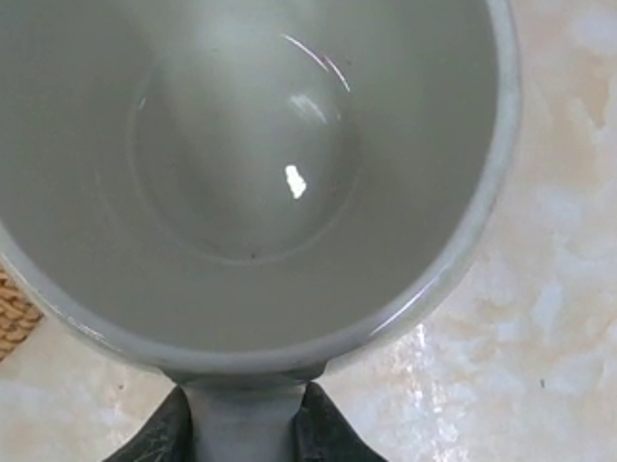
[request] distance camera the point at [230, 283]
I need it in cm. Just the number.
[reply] 14.2
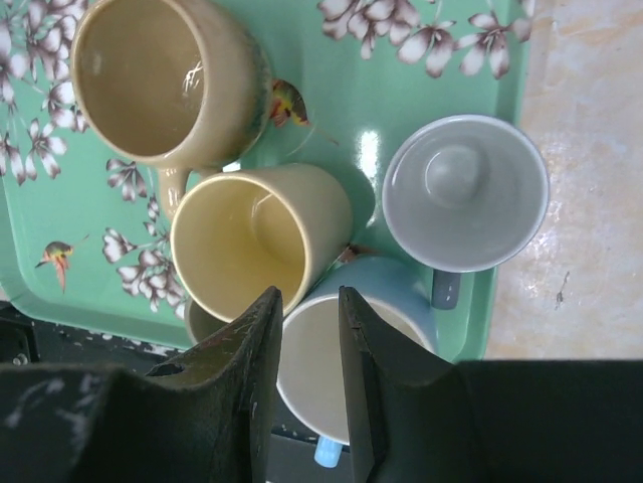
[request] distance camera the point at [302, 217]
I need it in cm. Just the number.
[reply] 18.8
